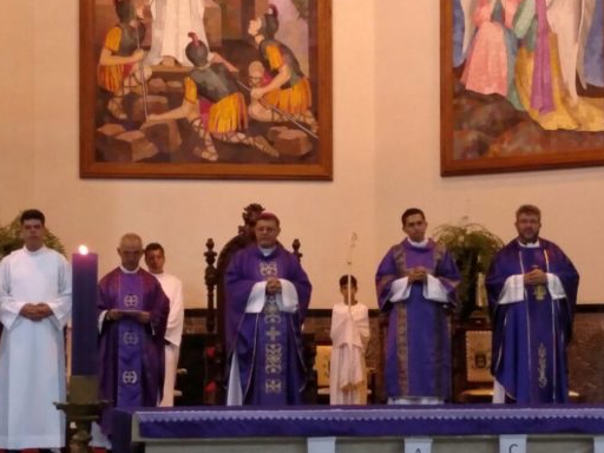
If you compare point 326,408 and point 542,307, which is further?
point 542,307

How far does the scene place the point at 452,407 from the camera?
6.25 m

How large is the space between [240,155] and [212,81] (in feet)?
2.61

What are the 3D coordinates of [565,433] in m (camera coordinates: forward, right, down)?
(6.10, 1.07, 0.84)

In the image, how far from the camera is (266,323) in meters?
10.8

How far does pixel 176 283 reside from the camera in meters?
13.6

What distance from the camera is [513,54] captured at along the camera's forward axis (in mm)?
14762

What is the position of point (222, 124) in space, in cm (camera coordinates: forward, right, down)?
(1527, -81, -104)

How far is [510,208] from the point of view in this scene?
14.7 meters

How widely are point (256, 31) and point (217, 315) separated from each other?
3417mm

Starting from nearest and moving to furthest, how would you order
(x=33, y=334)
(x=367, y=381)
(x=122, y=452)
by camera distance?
(x=122, y=452) → (x=33, y=334) → (x=367, y=381)

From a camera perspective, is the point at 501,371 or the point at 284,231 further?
the point at 284,231

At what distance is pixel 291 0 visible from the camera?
50.7 ft

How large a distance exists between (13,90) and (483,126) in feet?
15.2

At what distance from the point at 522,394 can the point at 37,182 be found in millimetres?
6174

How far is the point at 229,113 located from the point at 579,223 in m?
3.70

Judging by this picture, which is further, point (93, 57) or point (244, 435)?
point (93, 57)

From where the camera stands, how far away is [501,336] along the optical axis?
10.8 m

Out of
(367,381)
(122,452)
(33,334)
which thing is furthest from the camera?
(367,381)

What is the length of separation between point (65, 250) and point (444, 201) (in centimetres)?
378

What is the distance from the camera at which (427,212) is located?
15.1 meters

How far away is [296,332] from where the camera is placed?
10.9 m

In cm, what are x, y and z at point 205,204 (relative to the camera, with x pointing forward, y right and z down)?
(1517, -97, -22)
